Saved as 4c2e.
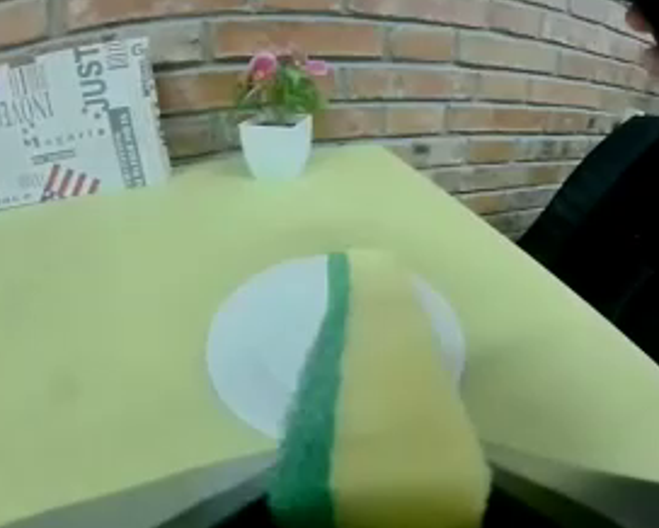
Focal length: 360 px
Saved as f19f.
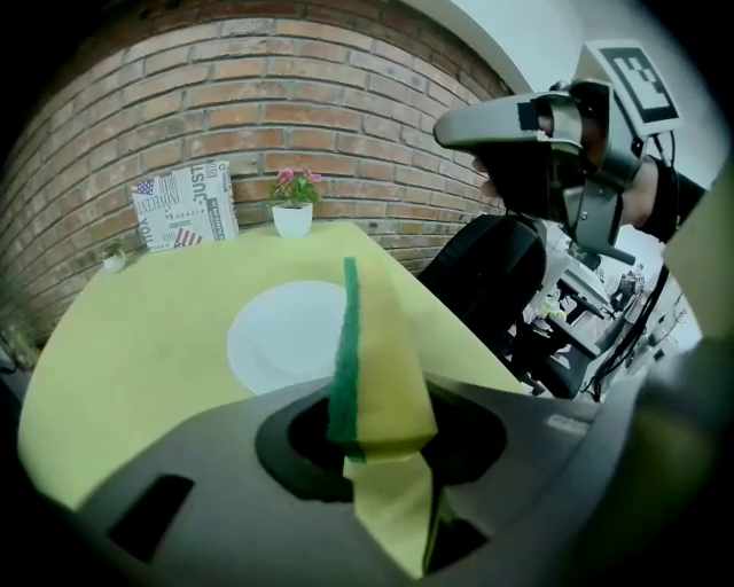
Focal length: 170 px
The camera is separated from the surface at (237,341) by 14.3 cm.
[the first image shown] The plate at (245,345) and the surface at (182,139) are 36.7 cm apart.
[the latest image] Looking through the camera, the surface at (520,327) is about 39.5 cm away.
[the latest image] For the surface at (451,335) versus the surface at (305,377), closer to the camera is the surface at (305,377).
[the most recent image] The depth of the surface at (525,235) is 35.7 cm.
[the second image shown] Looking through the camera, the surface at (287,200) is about 31.3 cm away.
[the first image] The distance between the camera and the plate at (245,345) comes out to 21.5 cm.
